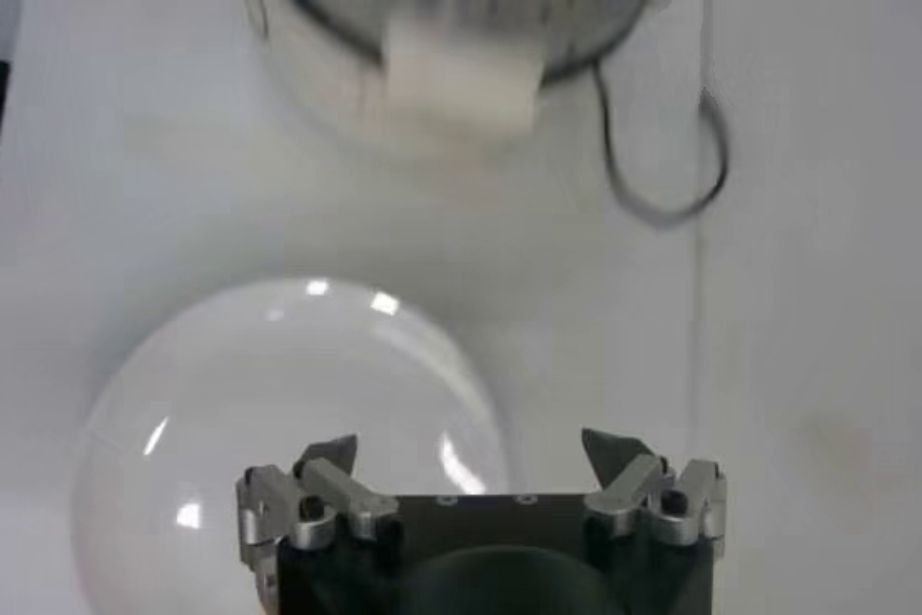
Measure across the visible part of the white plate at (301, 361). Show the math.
Actual span ≈ 30.3 cm
Edges: (72, 535), (455, 346)
Span in the image = √((455 − 72)² + (535 − 346)²) = 427 px
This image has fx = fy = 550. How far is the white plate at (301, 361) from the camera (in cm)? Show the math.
Distance = focal length × actual span ÷ span in the image = 550 × 30.3 ÷ 427 = 39.0 cm
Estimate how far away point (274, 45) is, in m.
0.43
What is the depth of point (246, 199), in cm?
43.2
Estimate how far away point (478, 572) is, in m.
0.13
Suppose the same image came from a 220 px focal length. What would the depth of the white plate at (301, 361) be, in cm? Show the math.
Distance = focal length × actual span ÷ span in the image = 220 × 30.3 ÷ 427 = 15.6 cm
